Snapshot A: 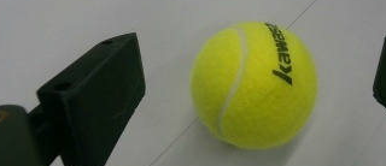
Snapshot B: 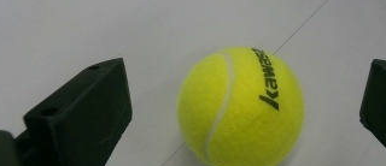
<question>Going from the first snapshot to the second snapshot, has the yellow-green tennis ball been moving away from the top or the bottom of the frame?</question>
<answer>The top.</answer>
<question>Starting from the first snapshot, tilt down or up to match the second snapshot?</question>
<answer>Up.</answer>
